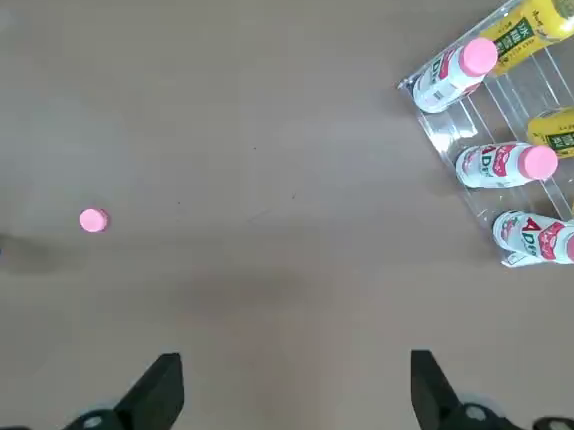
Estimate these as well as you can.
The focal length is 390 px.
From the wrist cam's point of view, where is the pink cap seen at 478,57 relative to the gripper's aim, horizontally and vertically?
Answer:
Right 18.3 cm / up 20.2 cm
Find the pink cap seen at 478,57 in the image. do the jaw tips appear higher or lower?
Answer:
Lower
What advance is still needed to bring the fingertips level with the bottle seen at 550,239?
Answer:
33.6 cm
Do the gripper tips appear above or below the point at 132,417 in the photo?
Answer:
Above
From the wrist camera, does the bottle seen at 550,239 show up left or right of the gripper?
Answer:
Right
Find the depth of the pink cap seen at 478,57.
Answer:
43.0 cm
